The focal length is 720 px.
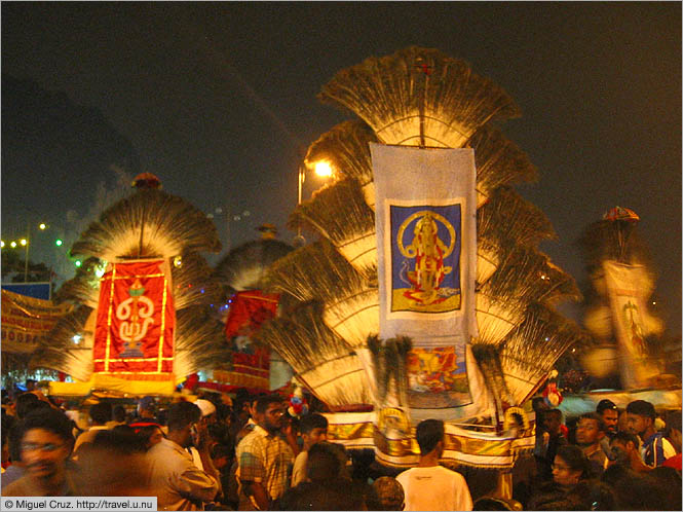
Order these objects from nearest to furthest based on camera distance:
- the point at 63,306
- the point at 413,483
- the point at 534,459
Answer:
the point at 413,483 → the point at 534,459 → the point at 63,306

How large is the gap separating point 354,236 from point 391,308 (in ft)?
2.55

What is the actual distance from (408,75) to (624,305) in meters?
3.35

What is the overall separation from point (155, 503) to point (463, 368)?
347 cm

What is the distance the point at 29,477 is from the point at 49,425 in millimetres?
227

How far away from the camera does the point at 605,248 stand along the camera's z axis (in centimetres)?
767

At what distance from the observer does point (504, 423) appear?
6.23 m

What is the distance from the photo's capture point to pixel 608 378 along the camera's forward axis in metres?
7.67

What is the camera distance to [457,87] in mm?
6746

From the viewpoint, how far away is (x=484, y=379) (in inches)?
253

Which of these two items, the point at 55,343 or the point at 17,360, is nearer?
the point at 55,343

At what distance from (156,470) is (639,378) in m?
5.39

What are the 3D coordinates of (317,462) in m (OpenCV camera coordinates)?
(-0.11, 1.00, 3.48)

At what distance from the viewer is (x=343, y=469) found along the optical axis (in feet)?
12.6

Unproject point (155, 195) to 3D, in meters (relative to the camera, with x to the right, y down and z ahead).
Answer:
(-2.39, -0.77, 9.24)

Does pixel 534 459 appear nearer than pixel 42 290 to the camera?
Yes

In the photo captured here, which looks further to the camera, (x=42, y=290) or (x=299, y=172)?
(x=42, y=290)

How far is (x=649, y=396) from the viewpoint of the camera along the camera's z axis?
23.8 feet

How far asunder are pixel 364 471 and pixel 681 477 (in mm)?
2736

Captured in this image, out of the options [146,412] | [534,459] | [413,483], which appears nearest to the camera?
[413,483]

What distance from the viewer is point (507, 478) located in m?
6.19

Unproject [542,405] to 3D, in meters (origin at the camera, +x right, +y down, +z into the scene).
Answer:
(2.05, 1.52, 7.31)

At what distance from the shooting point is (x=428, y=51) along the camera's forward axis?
665cm
